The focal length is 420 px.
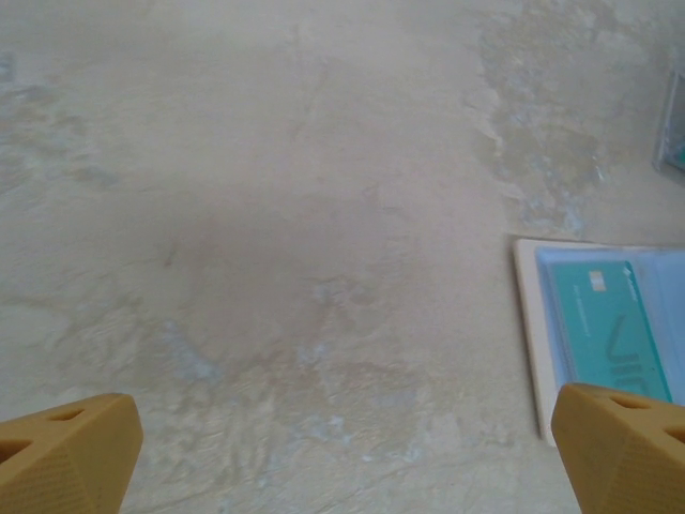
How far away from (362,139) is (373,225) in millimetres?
52

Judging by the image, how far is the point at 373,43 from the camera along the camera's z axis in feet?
0.85

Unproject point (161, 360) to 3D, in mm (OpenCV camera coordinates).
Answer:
(-78, 46, 182)

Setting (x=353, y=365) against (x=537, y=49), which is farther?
(x=537, y=49)

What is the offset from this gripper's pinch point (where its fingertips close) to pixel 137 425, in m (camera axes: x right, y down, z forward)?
(-0.047, 0.005, 0.001)

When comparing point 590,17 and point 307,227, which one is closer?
point 307,227

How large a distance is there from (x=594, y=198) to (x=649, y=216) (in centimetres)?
4.0

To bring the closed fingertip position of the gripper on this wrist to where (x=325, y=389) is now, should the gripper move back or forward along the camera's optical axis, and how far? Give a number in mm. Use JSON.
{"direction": "forward", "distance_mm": 98}

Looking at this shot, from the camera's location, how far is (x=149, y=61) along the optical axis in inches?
8.84

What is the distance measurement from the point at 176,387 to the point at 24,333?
0.07 m

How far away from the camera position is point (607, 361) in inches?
8.57

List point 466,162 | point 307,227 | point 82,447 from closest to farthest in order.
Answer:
1. point 82,447
2. point 307,227
3. point 466,162

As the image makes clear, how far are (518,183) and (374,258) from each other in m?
0.10

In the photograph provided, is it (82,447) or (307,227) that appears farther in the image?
(307,227)

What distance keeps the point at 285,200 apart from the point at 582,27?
26.3 cm

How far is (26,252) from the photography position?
184 millimetres

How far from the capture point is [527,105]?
0.881 ft

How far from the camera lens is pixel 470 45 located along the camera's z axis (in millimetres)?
274

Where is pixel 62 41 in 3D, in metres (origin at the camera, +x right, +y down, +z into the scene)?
(-0.146, -0.112, 0.218)

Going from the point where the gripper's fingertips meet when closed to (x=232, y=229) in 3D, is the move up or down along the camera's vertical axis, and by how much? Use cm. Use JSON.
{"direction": "up", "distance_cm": 4.6}

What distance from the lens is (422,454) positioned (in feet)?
0.63

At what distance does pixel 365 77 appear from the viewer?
9.83 inches

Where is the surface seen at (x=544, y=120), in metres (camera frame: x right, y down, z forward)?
(0.133, -0.086, 0.267)

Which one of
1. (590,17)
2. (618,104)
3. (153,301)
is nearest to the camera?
(153,301)

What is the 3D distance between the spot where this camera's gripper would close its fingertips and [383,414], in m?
0.11

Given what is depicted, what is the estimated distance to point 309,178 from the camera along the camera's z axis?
0.730 feet

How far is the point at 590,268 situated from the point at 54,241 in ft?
0.91
